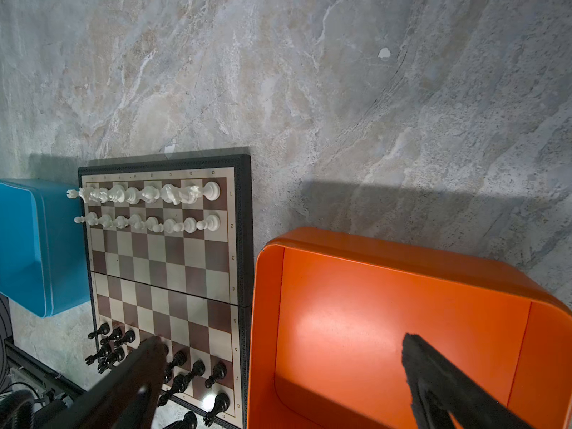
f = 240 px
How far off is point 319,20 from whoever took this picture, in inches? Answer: 8.0 inches
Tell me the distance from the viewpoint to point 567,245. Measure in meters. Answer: 0.157 meters
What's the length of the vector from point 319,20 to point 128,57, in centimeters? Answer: 25.2 centimeters
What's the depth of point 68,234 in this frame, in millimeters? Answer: 354 millimeters
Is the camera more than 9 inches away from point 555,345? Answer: No
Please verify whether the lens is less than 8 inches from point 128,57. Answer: No
